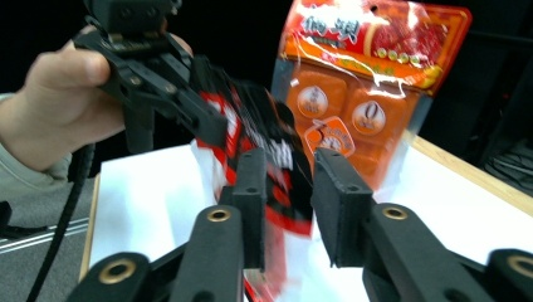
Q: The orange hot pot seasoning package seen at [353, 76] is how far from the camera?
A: 31.0 cm
